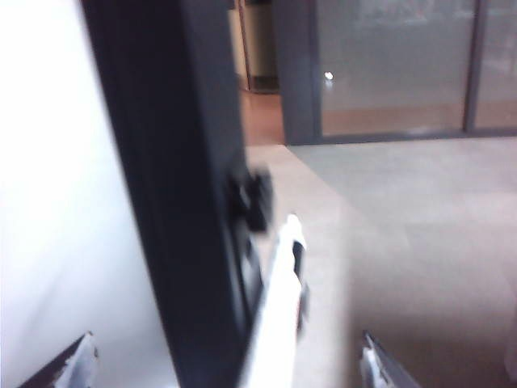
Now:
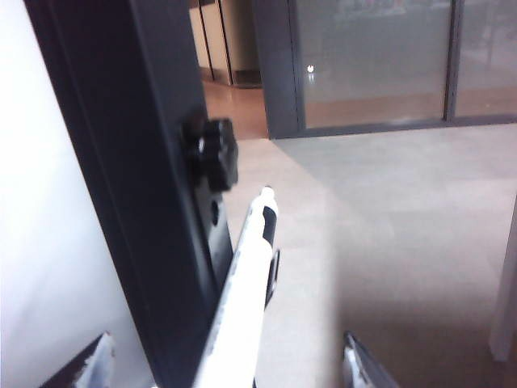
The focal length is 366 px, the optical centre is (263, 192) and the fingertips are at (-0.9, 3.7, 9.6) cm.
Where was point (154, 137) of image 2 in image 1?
[202, 184]
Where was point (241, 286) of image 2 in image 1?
[272, 324]
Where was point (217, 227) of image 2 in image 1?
[250, 262]
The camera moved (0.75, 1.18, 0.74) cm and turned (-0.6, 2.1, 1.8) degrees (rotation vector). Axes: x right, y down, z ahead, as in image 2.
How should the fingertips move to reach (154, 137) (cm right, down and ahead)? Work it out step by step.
Match in image 1: (202, 184)
Lens distortion: small
With the camera's turn undone = (202, 184) rotated by (0.6, -2.1, -1.8) degrees = (188, 182)
Parallax in y = 182 − 137 = 45 px
Pixels from centre = 182 − 192 = -10 px
Depth = (focal length × move down − pixels from centre × move ahead) / parallax = (366 × 1.18 − (-10) × 0.74) / 45 = (431.88 − (-7.4)) / 45 = 439.28 / 45 = 9.8 cm
Right of the camera = (x − centre x) × depth / focal length = (154 − 263) × 9.8 / 366 = -2.9 cm
Down from the camera = (y − centre y) × depth / focal length = (137 − 192) × 9.8 / 366 = -1.5 cm
Offset = (right, down, depth) − fingertips = (-2.9, -1.5, 9.8) − (-0.9, 3.7, 9.6) = (-2.0, -5.2, 0.2) cm
Between the fingers? no
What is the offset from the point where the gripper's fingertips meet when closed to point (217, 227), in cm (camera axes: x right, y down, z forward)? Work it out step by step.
Match in image 1: (250, 262)
Lens distortion: small
With the camera's turn undone = (250, 262) rotated by (0.6, -2.1, -1.8) degrees = (239, 259)
Parallax in y = 259 − 227 = 32 px
Pixels from centre = 259 − 192 = 67 px
Depth = (focal length × move down − pixels from centre × move ahead) / parallax = (366 × 1.18 − 67 × 0.74) / 32 = (431.88 − 49.58) / 32 = 382.3 / 32 = 11.9 cm
Right of the camera = (x − centre x) × depth / focal length = (217 − 263) × 11.9 / 366 = -1.5 cm
Down from the camera = (y − centre y) × depth / focal length = (227 − 192) × 11.9 / 366 = 1.1 cm
Offset = (right, down, depth) − fingertips = (-1.5, 1.1, 11.9) − (-0.9, 3.7, 9.6) = (-0.6, -2.6, 2.3) cm
Between the fingers? no
